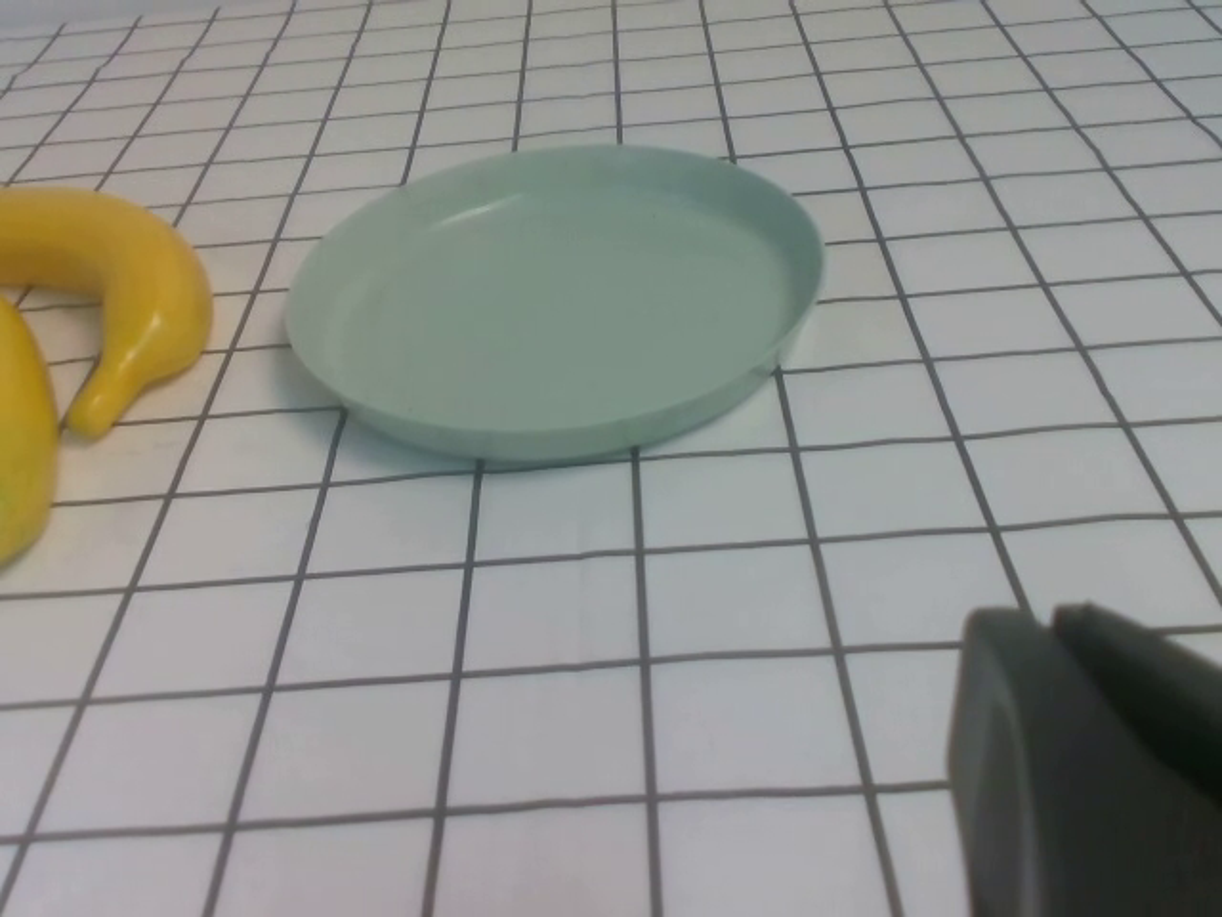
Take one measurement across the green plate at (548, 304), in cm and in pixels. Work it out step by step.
Actual size ~ 18.2 cm
Opposite edges: (289, 329), (818, 281)
Apparent size = sqrt((818 - 289)**2 + (329 - 281)**2) = 531 px
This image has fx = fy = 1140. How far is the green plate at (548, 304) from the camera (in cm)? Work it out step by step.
Distance = focal length * actual size / apparent size = 1140 * 18.2 / 531 = 39.1 cm
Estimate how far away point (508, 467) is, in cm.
34.9
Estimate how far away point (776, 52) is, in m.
0.615
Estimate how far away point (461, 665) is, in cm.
29.0
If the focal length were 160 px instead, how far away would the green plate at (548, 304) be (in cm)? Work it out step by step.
Distance = focal length * actual size / apparent size = 160 * 18.2 / 531 = 5.5 cm
